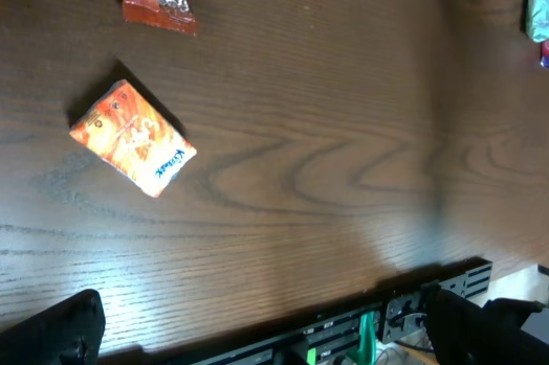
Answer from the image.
the orange box at x=123, y=130 aperture needed ... 1.9 inches
length (the orange box at x=123, y=130) ... 2.8 inches
camera depth of the orange box at x=123, y=130 ... 9.2 inches
